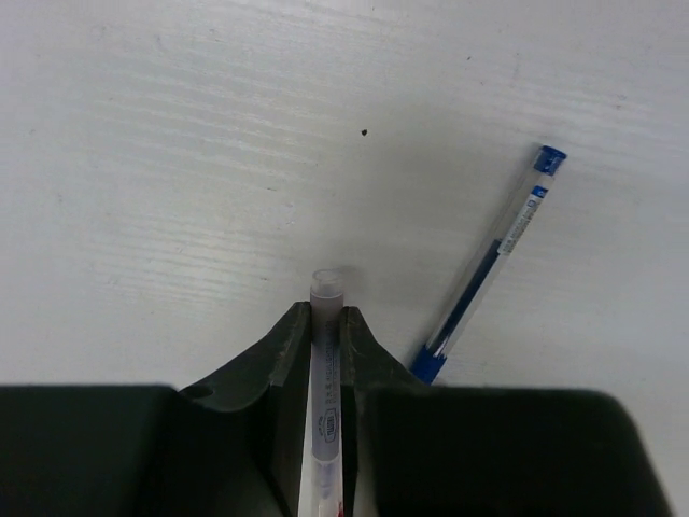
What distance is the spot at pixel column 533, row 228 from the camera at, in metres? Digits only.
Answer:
0.145
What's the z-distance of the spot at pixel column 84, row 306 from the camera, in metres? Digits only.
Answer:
0.166
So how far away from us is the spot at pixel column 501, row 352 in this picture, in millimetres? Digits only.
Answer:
166
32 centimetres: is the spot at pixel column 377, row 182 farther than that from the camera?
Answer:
nope
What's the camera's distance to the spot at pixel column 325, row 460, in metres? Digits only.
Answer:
0.168
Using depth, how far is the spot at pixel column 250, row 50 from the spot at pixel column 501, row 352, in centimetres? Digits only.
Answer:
14.1
